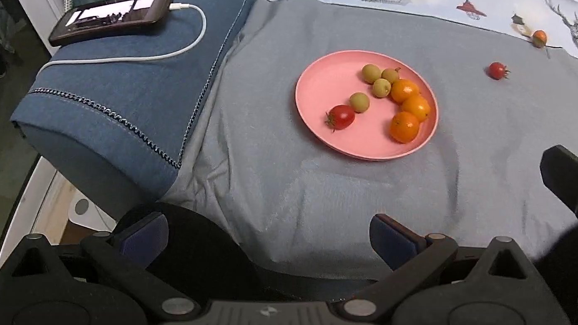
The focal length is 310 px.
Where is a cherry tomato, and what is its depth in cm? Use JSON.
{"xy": [340, 117], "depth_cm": 37.8}
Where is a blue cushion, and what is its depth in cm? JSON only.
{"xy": [113, 126], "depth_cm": 25.5}
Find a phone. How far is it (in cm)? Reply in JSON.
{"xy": [134, 13], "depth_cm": 31.0}
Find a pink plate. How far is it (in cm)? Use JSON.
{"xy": [326, 85], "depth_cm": 43.1}
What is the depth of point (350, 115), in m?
0.379
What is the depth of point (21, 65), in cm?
131.5
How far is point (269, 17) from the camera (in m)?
0.552
